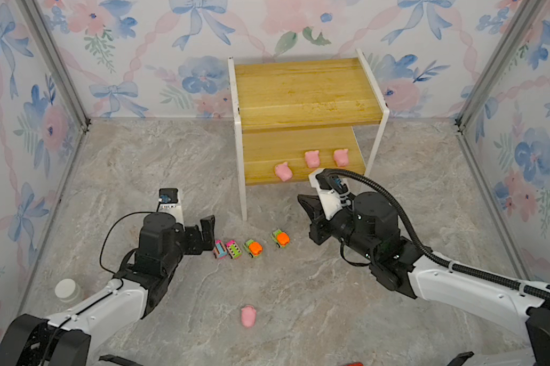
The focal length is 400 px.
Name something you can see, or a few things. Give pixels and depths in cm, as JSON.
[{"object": "green orange mixer toy truck", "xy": [254, 248], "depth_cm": 93.0}, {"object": "pink green toy car", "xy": [234, 251], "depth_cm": 92.2}, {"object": "green orange toy truck", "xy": [281, 238], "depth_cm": 94.8}, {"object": "white cap bottle", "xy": [65, 290], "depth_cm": 81.7}]
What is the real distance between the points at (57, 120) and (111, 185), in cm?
26.0
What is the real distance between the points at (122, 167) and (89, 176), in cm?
8.9
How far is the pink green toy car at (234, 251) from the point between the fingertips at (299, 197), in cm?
21.1
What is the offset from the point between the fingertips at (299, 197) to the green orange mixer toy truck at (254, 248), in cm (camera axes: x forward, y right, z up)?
9.6, -9.3, -12.7
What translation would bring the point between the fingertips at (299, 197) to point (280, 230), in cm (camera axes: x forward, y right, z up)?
14.1, -2.8, -9.2
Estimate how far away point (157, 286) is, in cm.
66.6
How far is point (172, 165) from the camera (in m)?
1.12
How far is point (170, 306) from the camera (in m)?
0.88
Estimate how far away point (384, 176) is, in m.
1.10
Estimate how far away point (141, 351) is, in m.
0.82
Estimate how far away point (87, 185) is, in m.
1.08
